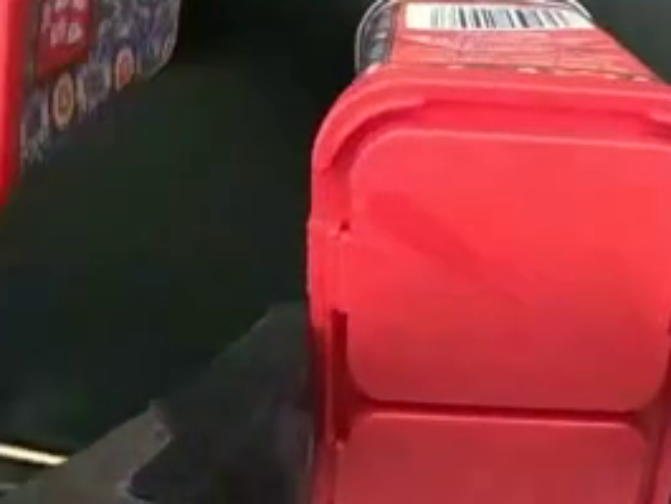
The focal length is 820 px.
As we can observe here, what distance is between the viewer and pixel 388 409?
0.09m

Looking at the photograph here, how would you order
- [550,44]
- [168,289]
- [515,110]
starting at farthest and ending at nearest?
[168,289] > [550,44] > [515,110]

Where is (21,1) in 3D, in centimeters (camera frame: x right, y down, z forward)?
(-2.9, -2.3, 7.8)

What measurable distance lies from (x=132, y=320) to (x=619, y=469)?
0.13 metres

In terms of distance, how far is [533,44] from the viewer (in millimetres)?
102

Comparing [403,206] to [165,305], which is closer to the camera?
[403,206]

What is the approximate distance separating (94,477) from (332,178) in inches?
1.44

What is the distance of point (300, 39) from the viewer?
0.544ft

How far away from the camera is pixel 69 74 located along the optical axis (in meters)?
0.10

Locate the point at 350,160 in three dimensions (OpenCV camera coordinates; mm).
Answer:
(2, -9, 84)

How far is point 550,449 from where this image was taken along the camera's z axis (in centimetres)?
9.4

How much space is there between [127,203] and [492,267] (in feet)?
0.38

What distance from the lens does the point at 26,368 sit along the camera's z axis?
20.4cm

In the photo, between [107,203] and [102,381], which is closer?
[107,203]

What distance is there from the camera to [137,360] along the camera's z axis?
20.2cm

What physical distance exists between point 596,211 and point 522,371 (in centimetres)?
2.0

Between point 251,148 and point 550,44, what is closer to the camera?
point 550,44

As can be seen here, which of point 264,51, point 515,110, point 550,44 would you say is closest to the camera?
point 515,110

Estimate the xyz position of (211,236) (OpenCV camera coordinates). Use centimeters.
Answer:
(-2.7, -0.4, 18.6)

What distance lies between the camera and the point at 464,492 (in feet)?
0.32

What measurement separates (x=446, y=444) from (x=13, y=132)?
0.186ft

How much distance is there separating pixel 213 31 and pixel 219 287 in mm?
58

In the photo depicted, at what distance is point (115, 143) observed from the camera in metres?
0.18
